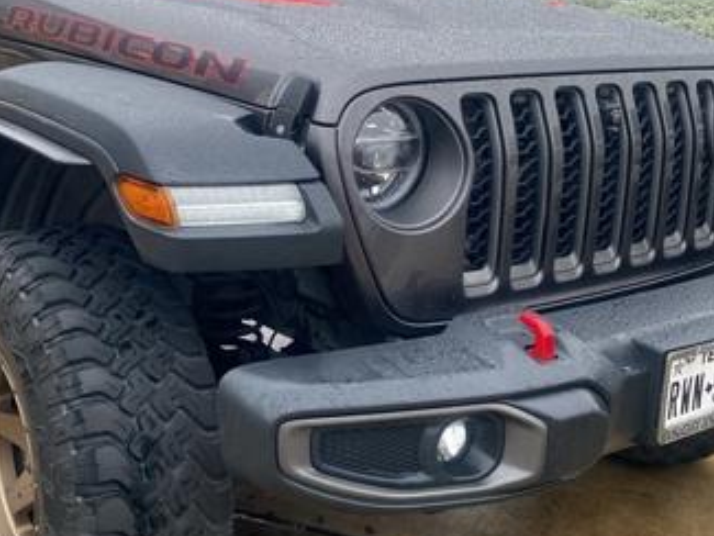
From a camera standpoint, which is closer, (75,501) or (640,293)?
(75,501)

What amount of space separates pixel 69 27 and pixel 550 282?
3.99 feet

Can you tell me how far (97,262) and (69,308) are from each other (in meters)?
0.14

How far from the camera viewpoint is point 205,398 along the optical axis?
2.14 meters

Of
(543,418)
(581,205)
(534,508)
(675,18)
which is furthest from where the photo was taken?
(675,18)

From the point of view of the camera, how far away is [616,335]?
7.67ft

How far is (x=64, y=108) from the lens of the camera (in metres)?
2.21

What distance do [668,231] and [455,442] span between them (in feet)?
3.11

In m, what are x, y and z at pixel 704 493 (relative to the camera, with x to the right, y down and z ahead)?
(1.01, 0.66, 3.62)

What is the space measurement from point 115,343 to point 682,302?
1.22 metres

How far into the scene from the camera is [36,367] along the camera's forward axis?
84.4 inches

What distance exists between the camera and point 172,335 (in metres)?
2.19

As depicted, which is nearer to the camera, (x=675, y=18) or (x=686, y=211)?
(x=686, y=211)

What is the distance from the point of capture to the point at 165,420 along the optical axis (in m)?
2.10

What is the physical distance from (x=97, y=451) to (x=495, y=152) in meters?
0.94

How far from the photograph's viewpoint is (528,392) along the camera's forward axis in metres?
2.06

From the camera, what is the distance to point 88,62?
8.40 feet

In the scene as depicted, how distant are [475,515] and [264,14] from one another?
161 centimetres

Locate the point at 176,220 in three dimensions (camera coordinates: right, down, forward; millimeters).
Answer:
(-307, -80, 1969)

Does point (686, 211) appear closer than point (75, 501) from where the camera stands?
No

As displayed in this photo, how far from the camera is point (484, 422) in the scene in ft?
6.89

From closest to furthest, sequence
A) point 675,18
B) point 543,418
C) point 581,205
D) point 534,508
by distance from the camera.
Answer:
1. point 543,418
2. point 581,205
3. point 534,508
4. point 675,18

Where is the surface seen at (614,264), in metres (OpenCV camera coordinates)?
(0.55, -0.01, 2.59)
